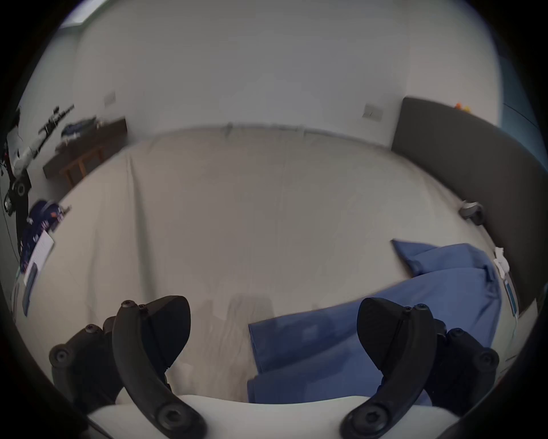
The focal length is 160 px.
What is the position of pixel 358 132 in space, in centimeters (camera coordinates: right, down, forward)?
(64.1, -67.3, 101.7)

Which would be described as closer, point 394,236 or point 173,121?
point 394,236

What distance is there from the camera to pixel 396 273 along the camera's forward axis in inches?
7.84

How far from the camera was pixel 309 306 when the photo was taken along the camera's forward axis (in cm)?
16.6

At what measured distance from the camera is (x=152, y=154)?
0.559m

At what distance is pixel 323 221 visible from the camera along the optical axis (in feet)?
0.925

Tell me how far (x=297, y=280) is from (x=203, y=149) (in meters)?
0.620

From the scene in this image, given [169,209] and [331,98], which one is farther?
[331,98]

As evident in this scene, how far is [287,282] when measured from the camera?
0.189 m

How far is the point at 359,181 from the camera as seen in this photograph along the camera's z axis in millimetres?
436

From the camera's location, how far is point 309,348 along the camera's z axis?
0.419ft

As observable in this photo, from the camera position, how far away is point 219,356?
11.5cm

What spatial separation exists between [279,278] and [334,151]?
664mm

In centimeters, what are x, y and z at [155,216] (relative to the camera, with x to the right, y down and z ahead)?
(-22.9, -0.7, 26.0)

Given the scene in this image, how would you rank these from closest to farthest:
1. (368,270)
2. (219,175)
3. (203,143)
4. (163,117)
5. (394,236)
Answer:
(368,270)
(394,236)
(219,175)
(203,143)
(163,117)

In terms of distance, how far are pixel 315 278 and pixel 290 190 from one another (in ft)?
0.708

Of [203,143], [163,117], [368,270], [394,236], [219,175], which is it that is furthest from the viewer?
[163,117]

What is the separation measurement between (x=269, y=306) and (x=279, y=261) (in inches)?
2.55

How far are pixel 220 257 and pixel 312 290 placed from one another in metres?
0.128

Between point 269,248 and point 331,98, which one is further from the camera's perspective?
point 331,98

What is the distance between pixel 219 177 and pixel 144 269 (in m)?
0.279

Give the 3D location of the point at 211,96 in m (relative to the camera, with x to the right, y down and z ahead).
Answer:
(-0.424, -0.837, 0.834)

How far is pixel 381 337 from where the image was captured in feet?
0.167
